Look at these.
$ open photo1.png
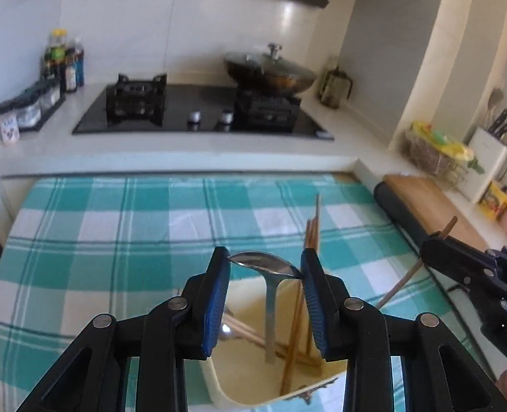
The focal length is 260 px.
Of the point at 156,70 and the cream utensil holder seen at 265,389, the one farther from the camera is the point at 156,70.
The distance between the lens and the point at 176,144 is 56 cm.
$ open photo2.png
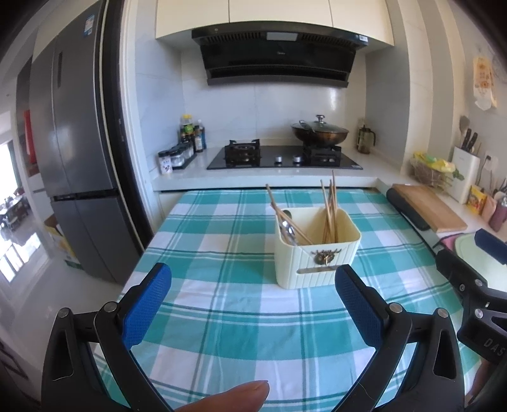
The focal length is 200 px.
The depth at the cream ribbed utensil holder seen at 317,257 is 33 cm.
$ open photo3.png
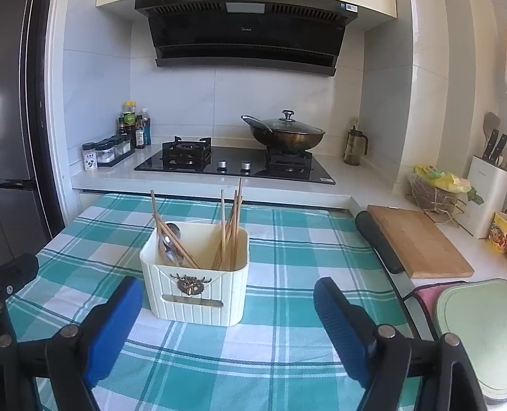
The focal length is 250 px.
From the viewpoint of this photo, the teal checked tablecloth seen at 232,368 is 32 cm away.
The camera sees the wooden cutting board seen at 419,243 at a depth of 52 cm.
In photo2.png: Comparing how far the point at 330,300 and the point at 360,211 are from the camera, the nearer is the point at 330,300.
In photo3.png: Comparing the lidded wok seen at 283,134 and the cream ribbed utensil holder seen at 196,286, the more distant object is the lidded wok.
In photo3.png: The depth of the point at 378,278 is 52 cm.
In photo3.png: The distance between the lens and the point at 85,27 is 65 cm.
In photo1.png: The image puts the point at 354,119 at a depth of 99 cm.
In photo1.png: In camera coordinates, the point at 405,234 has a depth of 54 cm.
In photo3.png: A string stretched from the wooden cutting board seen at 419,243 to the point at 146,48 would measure 147 cm.
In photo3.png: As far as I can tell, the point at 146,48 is 109 cm from the camera.
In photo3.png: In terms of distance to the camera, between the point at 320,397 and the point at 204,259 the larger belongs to the point at 204,259.
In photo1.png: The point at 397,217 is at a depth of 55 cm.
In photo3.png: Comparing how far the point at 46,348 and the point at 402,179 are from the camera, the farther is the point at 402,179.
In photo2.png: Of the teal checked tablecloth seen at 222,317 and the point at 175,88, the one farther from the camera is the point at 175,88.
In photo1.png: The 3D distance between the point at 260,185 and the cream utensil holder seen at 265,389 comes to 44 cm.
